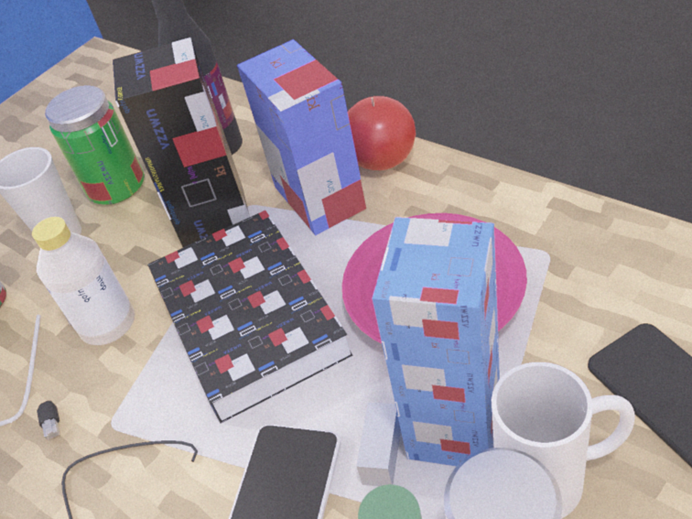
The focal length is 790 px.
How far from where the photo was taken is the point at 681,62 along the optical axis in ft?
7.865

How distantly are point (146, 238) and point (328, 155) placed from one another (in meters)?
0.242

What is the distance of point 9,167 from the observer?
2.805ft

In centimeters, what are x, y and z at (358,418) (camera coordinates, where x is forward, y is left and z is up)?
(67.9, -1.1, -13.7)

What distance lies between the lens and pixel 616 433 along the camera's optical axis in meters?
0.581

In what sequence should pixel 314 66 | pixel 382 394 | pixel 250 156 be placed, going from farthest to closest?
pixel 250 156
pixel 314 66
pixel 382 394

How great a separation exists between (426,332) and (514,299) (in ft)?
0.747

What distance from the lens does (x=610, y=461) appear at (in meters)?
0.617

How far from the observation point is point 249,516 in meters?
0.626

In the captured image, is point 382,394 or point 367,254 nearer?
point 382,394

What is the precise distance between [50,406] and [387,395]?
31.1cm

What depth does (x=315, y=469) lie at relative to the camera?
0.645 meters

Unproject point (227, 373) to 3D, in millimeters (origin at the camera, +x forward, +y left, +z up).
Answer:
(694, 104, -100)

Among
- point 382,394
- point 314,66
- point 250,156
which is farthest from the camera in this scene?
point 250,156

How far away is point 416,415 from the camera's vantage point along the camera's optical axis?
588mm

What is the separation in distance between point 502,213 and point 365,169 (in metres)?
0.172

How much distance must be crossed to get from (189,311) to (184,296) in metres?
0.022

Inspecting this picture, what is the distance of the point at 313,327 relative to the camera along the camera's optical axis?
0.712 meters

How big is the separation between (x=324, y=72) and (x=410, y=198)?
0.180 m

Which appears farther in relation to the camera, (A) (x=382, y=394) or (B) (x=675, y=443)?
(A) (x=382, y=394)

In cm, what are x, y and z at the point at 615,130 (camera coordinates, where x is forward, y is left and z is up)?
(224.0, -77.0, 36.9)

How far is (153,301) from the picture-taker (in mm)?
814
